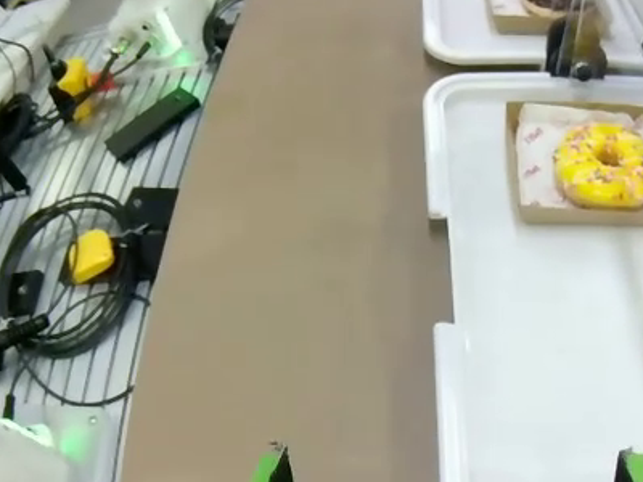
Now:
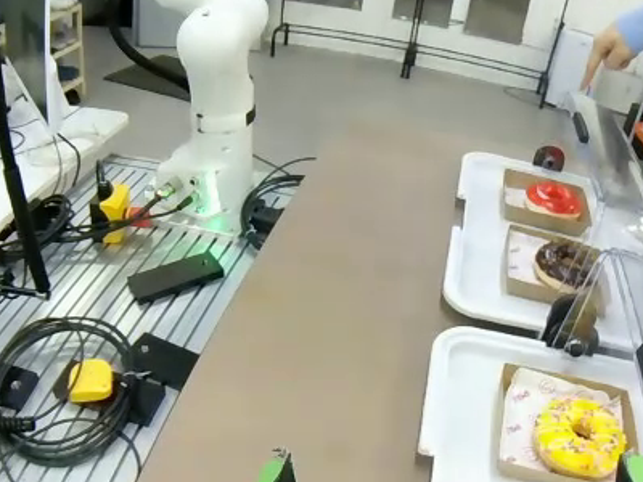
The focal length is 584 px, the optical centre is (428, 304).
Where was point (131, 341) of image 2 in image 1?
[122, 201]
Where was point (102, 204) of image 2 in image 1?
[60, 84]
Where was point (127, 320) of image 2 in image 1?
[115, 182]
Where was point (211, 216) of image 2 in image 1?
[173, 52]
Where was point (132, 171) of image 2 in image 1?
[87, 42]
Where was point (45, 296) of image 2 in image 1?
[27, 193]
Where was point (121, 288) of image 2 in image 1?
[102, 154]
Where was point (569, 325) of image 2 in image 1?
[570, 46]
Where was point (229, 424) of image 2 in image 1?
[223, 245]
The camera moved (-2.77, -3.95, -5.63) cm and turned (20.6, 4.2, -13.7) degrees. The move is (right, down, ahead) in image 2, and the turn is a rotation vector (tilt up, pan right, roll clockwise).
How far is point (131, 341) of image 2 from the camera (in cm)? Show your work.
In image 1: (122, 201)
Lens distortion: too large to triangulate
Depth ≈ 76.2 cm
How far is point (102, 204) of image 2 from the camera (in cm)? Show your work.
In image 1: (60, 84)
Lens distortion: too large to triangulate
Depth ≈ 86.8 cm
